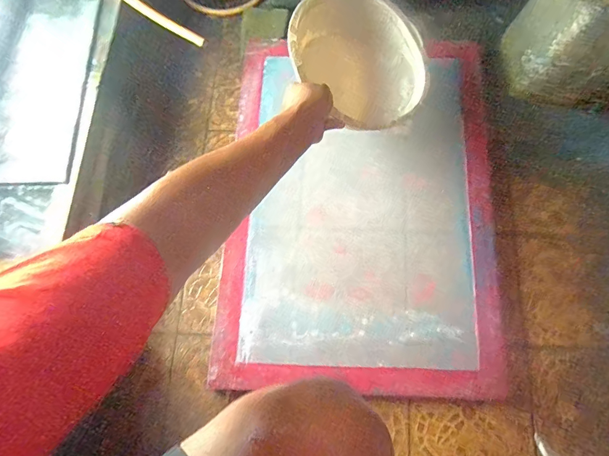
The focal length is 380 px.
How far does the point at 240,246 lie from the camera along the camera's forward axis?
0.661m

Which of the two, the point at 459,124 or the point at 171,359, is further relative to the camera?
the point at 459,124

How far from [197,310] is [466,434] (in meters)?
0.493

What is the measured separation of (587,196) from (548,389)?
1.218 feet

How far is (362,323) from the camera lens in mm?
627

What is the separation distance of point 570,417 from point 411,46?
664 mm

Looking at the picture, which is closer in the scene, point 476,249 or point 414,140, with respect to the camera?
point 476,249

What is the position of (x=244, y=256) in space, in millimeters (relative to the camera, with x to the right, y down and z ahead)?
(-104, 50, 661)

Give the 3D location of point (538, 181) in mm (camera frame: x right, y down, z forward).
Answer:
(460, -92, 713)

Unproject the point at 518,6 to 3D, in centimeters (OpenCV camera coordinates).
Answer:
(42.2, -43.7, 71.7)

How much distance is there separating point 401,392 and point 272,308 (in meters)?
0.251

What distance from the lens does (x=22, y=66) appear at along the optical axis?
2.047 ft

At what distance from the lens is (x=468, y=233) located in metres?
0.656

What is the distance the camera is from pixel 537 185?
2.322 feet

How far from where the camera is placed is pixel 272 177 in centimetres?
42.8

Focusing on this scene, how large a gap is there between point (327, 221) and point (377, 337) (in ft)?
0.727

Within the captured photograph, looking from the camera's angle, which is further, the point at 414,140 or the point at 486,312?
the point at 414,140

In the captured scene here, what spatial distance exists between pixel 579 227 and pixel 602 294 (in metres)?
0.126

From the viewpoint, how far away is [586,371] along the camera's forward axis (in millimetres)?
602

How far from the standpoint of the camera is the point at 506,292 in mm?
645

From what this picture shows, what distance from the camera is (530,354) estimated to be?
61.6 cm
